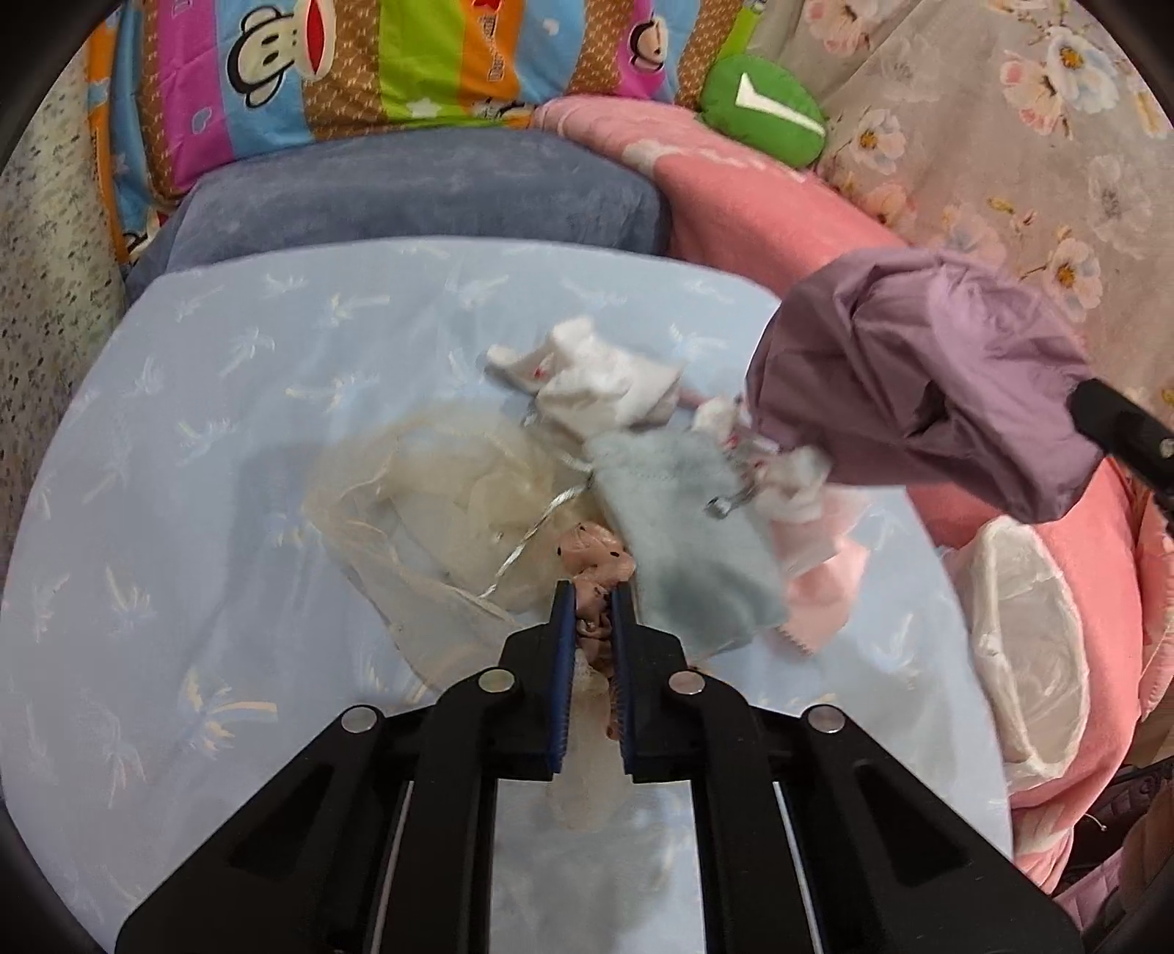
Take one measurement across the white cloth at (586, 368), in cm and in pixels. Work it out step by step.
Physical size ≈ 4.6 cm
Opposite edges: (556, 426), (603, 338)
Size in the image = √((603 − 556)² + (426 − 338)²) = 100 px
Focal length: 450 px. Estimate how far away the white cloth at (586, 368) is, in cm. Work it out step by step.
Depth = focal length × physical size / size in the image = 450 × 4.6 / 100 = 20.7 cm
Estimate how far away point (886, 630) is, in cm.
21.7
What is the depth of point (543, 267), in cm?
34.1
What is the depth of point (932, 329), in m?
0.094
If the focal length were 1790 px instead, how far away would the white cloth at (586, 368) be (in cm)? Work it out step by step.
Depth = focal length × physical size / size in the image = 1790 × 4.6 / 100 = 82.3 cm
